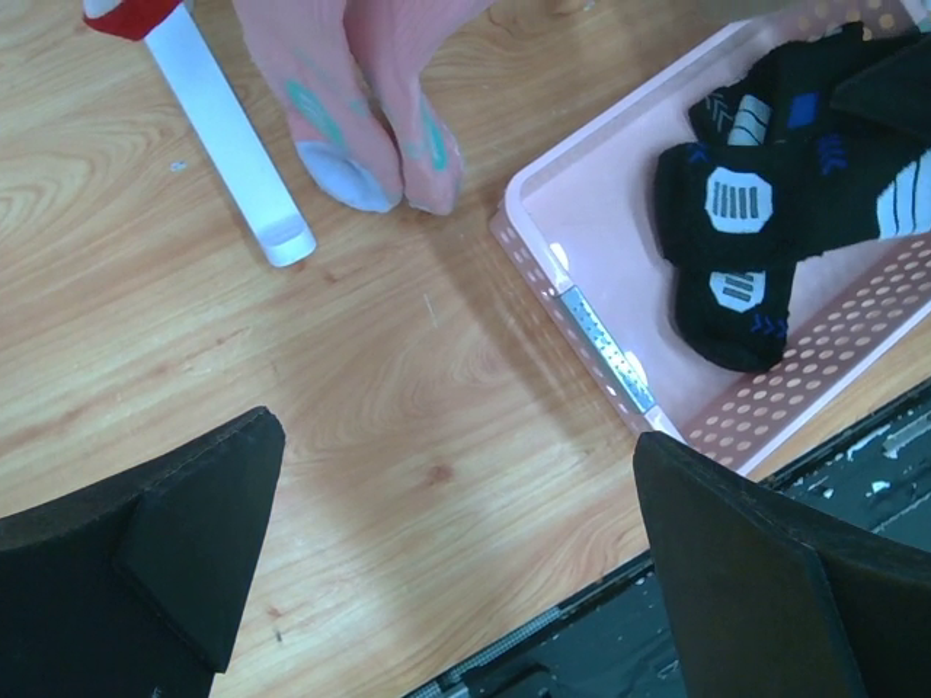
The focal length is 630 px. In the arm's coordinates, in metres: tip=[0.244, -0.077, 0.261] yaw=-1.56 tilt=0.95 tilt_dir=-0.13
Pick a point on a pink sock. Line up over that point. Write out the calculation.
Pink sock: at (399, 29)
Going straight down, the gripper lands at: (383, 407)
Error right in the picture ≈ -0.010 m, after correcting for the viewing angle (in raw pixels, the point is right of the landing spot)
Error up in the picture ≈ 0.136 m
Picture right, in the arm's axes = (cos(yaw), sin(yaw)) = (cos(-1.56), sin(-1.56)) = (0.011, -1.000)
Picture up, in the arm's axes = (-sin(yaw), cos(yaw)) = (1.000, 0.011)
Move = error right × picture right + error up × picture up = -0.010 × (0.011, -1.000) + 0.136 × (1.000, 0.011) = (0.136, 0.011) m
New position = tip + move = (0.244, -0.077) + (0.136, 0.011) = (0.380, -0.066) m
Distance to move = √(0.136² + 0.011²) = 0.136 m
Lined up already (within 0.02 m)? 0.136 ≥ 0.02, so no
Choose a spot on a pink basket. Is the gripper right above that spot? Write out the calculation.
Pink basket: at (569, 226)
Going straight down, the gripper lands at: (383, 407)
Error right in the picture ≈ 0.120 m
Error up in the picture ≈ 0.121 m
Picture right, in the arm's axes = (cos(yaw), sin(yaw)) = (cos(-1.56), sin(-1.56)) = (0.011, -1.000)
Picture up, in the arm's axes = (-sin(yaw), cos(yaw)) = (1.000, 0.011)
Move = error right × picture right + error up × picture up = 0.120 × (0.011, -1.000) + 0.121 × (1.000, 0.011) = (0.122, -0.119) m
New position = tip + move = (0.244, -0.077) + (0.122, -0.119) = (0.366, -0.196) m
Distance to move = √(0.122² + (-0.119)²) = 0.170 m
Lined up (within 0.02 m)? 0.170 ≥ 0.02, so no
